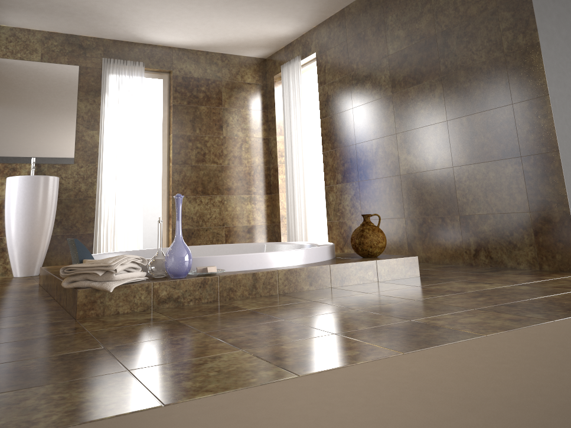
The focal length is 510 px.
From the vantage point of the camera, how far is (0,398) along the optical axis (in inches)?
51.4

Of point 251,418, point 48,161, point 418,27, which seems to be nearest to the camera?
point 251,418

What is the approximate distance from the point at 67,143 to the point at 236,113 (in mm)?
2001

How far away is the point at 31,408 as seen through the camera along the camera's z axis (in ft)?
4.02

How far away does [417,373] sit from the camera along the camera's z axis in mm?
1341

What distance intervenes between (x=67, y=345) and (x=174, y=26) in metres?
4.20

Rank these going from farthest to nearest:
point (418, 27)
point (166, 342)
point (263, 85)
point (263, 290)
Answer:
1. point (263, 85)
2. point (418, 27)
3. point (263, 290)
4. point (166, 342)

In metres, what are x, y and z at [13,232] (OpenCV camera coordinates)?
(-2.46, 0.15, 4.78)

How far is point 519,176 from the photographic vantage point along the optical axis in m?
3.41

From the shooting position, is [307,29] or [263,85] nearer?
[307,29]

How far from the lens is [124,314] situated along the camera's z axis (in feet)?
7.97

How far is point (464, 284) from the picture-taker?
289 cm

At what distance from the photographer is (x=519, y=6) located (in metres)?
3.24

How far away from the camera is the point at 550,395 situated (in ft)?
3.78

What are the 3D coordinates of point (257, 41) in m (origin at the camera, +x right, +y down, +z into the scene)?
(-0.33, -2.04, 5.82)

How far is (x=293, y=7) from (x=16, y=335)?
154 inches

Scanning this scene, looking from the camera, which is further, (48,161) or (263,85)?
(263,85)

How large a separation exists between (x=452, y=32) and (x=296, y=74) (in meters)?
2.32

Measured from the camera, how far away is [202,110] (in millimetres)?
6064

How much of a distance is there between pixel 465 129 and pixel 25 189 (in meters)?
3.87

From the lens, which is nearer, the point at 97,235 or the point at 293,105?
the point at 97,235

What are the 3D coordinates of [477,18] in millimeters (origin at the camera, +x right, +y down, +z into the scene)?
(1420, -1419, 3550)

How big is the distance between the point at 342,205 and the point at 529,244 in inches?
80.5
